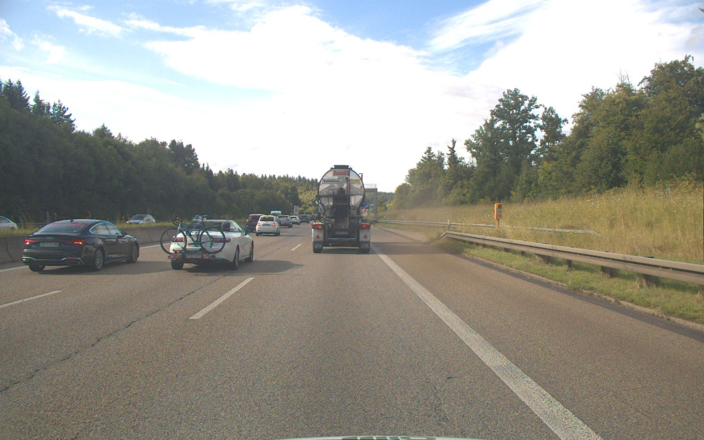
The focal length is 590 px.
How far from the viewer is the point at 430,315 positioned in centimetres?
934

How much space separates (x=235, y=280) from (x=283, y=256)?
27.7 ft

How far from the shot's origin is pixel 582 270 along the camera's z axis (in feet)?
49.6

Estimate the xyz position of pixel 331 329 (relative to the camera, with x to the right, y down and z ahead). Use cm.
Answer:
(-35, 145, 802)

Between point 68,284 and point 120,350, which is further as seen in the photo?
point 68,284

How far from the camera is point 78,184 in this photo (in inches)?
2828

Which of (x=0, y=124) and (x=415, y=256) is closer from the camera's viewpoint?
(x=415, y=256)

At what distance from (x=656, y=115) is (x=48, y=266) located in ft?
224

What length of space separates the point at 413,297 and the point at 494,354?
15.2ft

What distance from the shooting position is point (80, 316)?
8.88 meters

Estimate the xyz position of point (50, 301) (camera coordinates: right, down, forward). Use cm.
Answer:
(-548, 145, 1057)

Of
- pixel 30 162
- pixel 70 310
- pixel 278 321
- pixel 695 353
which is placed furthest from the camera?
pixel 30 162

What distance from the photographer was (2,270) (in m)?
16.4

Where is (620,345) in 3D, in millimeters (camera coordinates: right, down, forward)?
(3160, 1483, 7110)

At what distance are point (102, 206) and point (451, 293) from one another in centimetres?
7609

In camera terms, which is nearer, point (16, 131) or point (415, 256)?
point (415, 256)

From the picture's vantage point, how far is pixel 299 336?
7584 millimetres

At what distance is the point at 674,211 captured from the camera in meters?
20.5

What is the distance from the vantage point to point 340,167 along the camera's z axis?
25.0m

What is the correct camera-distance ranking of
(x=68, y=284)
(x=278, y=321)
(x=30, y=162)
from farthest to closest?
(x=30, y=162) → (x=68, y=284) → (x=278, y=321)

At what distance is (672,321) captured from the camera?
903 cm

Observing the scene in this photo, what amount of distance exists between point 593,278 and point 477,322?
5.57 meters

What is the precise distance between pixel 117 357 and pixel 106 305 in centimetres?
402
